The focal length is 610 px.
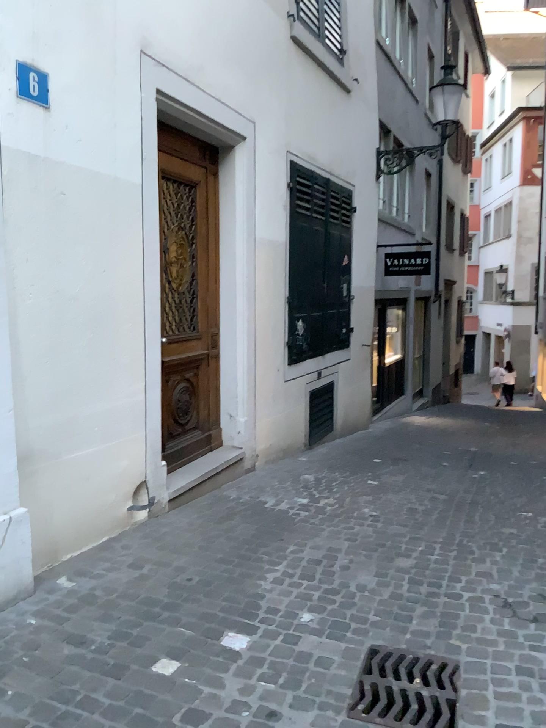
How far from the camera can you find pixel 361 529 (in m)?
3.96

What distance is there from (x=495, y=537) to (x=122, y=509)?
2356 mm

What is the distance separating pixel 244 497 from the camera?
4547 mm

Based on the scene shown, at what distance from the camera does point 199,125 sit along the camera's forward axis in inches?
173

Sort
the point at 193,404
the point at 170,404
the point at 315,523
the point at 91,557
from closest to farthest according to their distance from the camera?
the point at 91,557, the point at 315,523, the point at 170,404, the point at 193,404

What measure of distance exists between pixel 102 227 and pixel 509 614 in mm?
2830

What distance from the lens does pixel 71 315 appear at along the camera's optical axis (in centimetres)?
314

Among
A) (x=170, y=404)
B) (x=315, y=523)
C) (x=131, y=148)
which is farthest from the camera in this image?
(x=170, y=404)

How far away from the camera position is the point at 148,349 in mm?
3766

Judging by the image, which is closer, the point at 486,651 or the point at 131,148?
the point at 486,651

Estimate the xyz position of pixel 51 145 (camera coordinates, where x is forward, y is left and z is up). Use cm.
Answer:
(293, 106, 102)

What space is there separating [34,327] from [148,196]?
1208 millimetres

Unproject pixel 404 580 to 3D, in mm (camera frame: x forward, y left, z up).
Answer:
(3197, -694, -1178)

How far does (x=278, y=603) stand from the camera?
2904mm

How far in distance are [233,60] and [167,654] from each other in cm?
399

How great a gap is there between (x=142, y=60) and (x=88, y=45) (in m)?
0.52

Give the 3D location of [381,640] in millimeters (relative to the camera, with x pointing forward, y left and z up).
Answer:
(2623, -471, -1224)

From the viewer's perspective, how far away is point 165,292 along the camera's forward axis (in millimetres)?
4387

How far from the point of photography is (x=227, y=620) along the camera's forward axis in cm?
273

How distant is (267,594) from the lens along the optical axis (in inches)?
118

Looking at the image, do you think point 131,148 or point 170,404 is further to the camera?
point 170,404

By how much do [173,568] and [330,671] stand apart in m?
1.12

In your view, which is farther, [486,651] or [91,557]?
[91,557]
